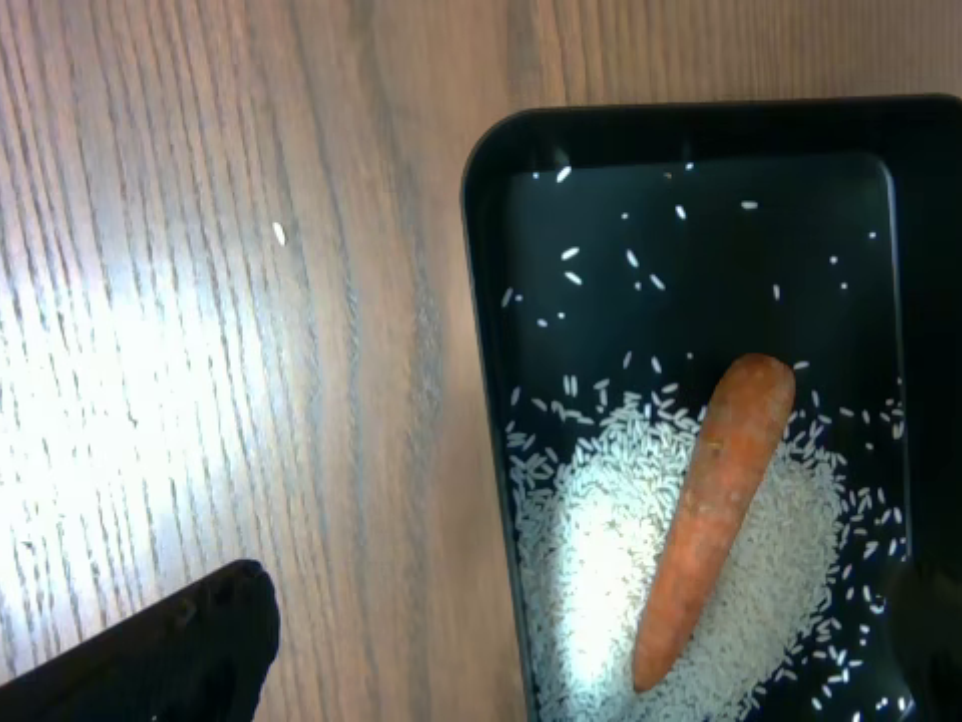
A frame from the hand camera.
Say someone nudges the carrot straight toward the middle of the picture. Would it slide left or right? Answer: left
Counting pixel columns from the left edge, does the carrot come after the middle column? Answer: yes
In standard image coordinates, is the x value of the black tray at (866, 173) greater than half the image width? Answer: yes
